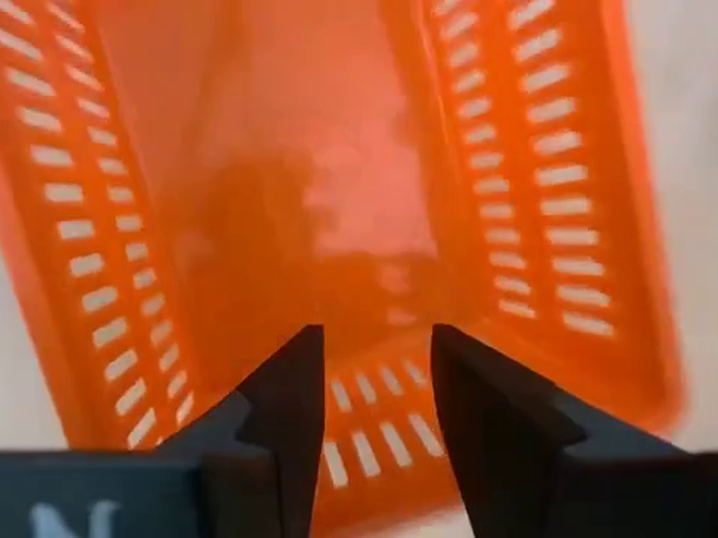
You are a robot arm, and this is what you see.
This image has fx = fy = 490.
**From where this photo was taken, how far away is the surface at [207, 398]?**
13.6 centimetres

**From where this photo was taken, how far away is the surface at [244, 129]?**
13.2 centimetres

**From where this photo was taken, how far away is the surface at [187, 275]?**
13.3 centimetres

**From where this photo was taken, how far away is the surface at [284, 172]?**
13.6 centimetres

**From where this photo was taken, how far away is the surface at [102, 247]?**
10.2 centimetres

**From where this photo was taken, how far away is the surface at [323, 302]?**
14.2 centimetres

